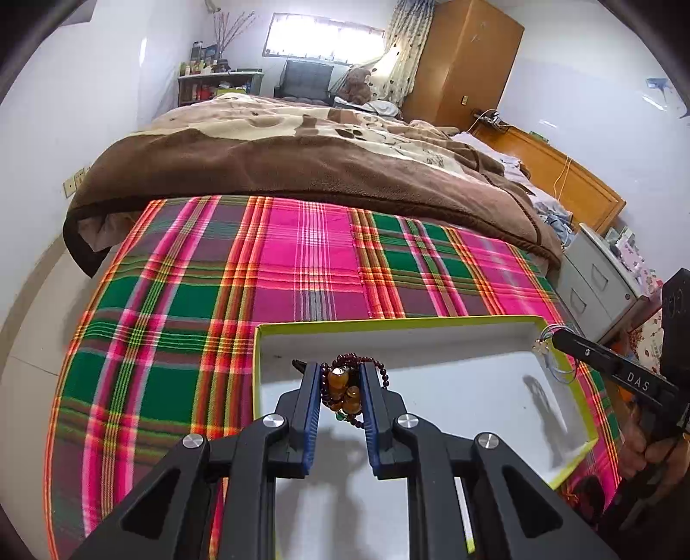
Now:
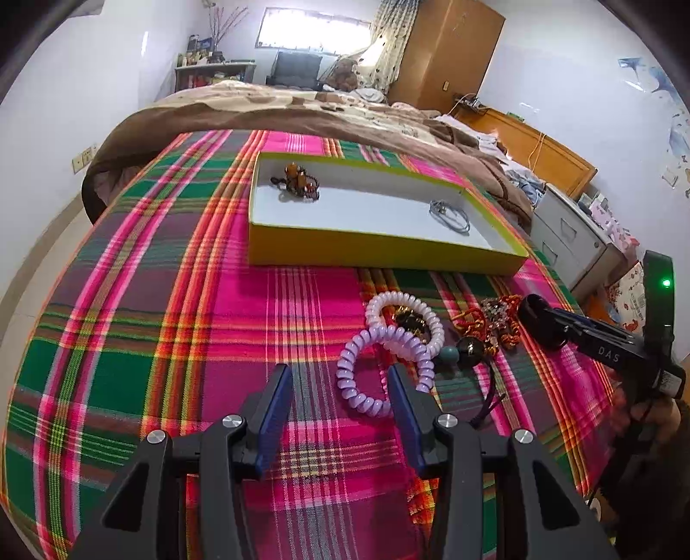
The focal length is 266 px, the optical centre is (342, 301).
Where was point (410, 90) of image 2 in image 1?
[426, 103]
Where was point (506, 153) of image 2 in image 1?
[530, 178]
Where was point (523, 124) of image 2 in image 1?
[548, 146]
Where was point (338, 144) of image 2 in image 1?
[372, 223]
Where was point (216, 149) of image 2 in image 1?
[192, 253]
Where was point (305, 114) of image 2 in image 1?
[319, 143]
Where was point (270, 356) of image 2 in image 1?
out of view
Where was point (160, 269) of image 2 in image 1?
out of view
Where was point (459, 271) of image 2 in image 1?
hidden
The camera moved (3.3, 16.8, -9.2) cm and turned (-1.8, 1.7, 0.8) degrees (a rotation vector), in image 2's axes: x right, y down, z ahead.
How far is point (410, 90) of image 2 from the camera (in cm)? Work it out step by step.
Match in image 1: (426, 103)
Lens distortion: too large to triangulate
Depth by eye: about 181.4 cm
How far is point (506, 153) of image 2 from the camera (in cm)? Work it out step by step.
Match in image 1: (530, 178)
Lens distortion: too large to triangulate
Depth by eye: about 138.9 cm
